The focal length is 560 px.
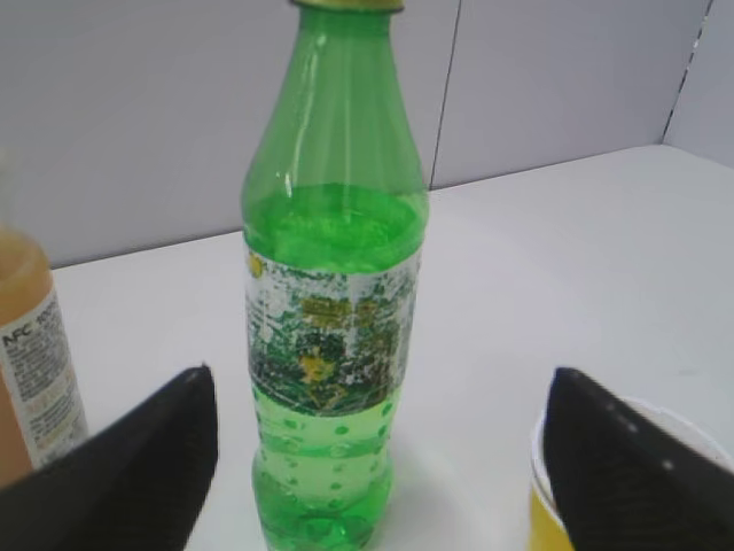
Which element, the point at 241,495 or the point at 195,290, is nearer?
the point at 241,495

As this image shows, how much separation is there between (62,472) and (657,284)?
1.660 ft

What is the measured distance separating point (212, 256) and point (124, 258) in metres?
0.06

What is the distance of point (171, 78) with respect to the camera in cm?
40.4

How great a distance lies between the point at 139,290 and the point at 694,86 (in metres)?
0.78

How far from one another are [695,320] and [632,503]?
42.8 cm

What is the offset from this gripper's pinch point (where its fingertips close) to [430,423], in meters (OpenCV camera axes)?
(0.032, 0.060, 0.199)

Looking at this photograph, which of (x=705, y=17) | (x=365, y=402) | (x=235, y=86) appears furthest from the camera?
(x=705, y=17)

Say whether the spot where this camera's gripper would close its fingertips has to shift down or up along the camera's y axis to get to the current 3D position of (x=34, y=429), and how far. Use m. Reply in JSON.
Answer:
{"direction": "down", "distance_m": 0.030}

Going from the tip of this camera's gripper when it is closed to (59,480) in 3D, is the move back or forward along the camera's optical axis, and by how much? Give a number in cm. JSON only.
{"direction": "back", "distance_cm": 4.4}

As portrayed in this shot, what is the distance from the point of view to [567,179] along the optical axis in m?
0.68

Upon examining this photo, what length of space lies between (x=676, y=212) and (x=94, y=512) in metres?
0.69

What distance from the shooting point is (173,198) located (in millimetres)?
450

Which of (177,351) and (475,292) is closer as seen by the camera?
(177,351)

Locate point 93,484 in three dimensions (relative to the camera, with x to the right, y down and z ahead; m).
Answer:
(-0.037, 0.030, 0.075)

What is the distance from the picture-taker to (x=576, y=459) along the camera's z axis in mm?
105

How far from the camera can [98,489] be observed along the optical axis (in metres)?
0.07

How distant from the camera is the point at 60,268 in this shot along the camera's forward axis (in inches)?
16.67

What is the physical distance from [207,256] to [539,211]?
33.9 cm

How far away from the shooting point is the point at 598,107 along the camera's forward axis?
0.70 meters

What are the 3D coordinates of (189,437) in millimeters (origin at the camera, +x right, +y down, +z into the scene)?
(-33, 33, 103)

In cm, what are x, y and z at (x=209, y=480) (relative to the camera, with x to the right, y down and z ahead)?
(-3.3, 4.5, 11.5)

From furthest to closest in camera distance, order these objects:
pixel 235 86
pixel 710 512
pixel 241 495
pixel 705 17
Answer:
pixel 705 17 > pixel 235 86 > pixel 241 495 > pixel 710 512

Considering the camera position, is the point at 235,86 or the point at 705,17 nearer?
the point at 235,86

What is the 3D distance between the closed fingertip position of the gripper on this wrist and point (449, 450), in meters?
0.20

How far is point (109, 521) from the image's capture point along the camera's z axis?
7.5 cm

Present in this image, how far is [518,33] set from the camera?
562 mm
